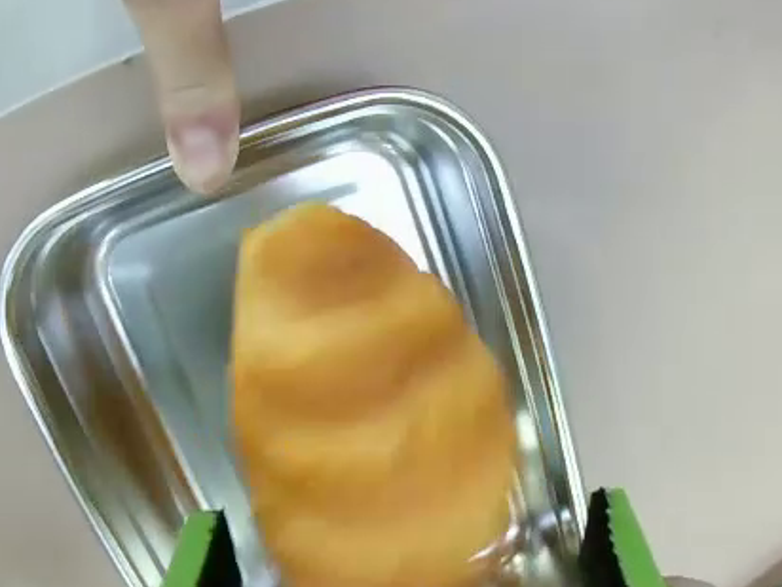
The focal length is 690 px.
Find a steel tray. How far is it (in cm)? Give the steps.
Location: (118, 278)
Edge pixels: (83, 504), (547, 349)
Size in the image = √((547 - 83)² + (504 - 349)²) = 489 px
Physical size ≈ 12.8 cm
Distance = focal length · physical size / size in the image = 690 · 12.8 / 489 = 18.1 cm
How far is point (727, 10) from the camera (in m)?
0.202
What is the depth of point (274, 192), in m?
0.200
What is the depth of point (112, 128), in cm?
19.1
